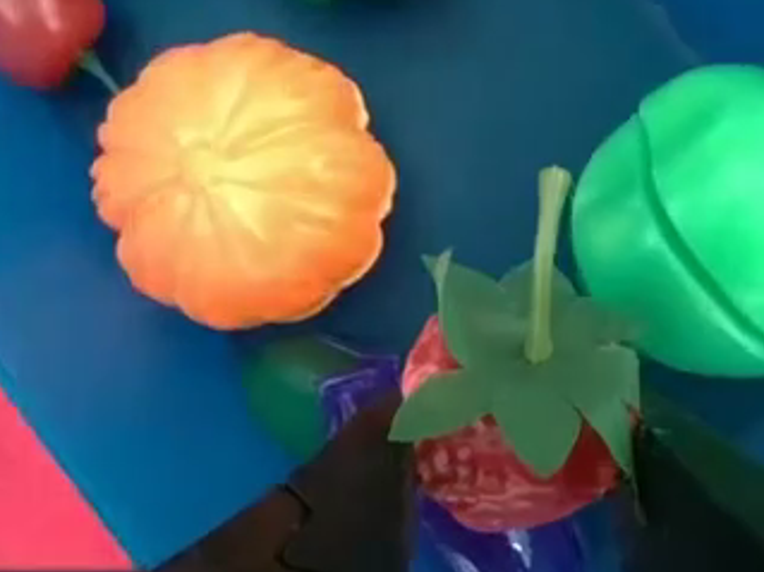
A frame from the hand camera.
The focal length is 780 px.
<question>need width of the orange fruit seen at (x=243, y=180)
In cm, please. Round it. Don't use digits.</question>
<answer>four centimetres</answer>
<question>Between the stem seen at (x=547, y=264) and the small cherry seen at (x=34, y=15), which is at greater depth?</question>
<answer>the small cherry</answer>
